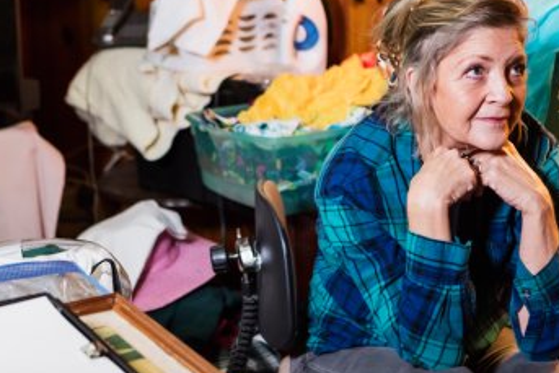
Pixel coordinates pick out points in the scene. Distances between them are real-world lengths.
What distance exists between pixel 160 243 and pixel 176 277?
0.31 ft

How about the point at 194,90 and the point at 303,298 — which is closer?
the point at 303,298

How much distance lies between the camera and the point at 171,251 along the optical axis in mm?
2801

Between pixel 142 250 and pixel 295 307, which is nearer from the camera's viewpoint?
pixel 295 307

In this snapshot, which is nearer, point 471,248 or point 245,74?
point 471,248

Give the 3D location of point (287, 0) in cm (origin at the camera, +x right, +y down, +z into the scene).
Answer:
(2, -48, 346)

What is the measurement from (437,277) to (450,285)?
2cm

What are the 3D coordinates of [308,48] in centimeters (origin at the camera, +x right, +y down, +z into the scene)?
(8, -36, 345)

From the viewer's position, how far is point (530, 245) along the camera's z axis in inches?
80.2

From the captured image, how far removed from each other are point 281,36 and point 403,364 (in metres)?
1.57

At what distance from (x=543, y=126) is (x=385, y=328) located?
0.52m

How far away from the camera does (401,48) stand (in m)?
2.11

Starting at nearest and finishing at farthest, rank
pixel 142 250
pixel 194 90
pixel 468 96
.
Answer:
pixel 468 96, pixel 142 250, pixel 194 90

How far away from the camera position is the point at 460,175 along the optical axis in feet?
6.56

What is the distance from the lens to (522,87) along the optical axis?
2.06m

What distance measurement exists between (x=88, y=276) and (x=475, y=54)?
2.18ft

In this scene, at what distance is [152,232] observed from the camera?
109 inches

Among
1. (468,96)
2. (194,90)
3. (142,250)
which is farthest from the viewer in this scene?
(194,90)

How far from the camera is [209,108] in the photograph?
3257 millimetres

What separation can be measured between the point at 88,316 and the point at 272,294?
34cm

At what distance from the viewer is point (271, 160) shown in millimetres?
2771

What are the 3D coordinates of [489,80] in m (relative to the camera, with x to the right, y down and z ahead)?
(0.32, -0.16, 2.02)

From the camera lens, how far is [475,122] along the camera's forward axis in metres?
2.04
